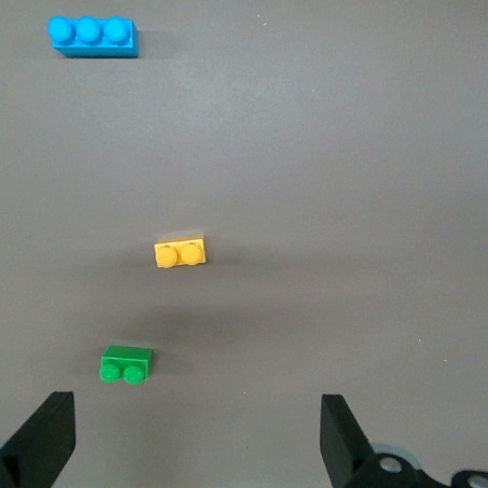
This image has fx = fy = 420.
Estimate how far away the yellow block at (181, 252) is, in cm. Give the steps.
True size ≈ 6.3 cm
Opposite edges: (155, 256), (204, 250)
Size in the image = √((204 - 155)² + (256 - 250)²) = 49 px
Depth = focal length · true size / size in the image = 420 · 6.3 / 49 = 54.0 cm
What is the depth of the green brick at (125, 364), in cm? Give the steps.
True size ≈ 6.4 cm
Opposite edges: (102, 363), (150, 366)
Size in the image = √((150 - 102)² + (366 - 363)²) = 48 px
Depth = focal length · true size / size in the image = 420 · 6.4 / 48 = 56.0 cm
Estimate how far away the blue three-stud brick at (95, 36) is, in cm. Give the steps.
True size ≈ 9.8 cm
Opposite edges: (50, 36), (137, 36)
Size in the image = 137 - 50 = 87 px
Depth = focal length · true size / size in the image = 420 · 9.8 / 87 = 47.3 cm
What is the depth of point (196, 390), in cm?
61.0
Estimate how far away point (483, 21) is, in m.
0.530
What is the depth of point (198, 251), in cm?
52.9
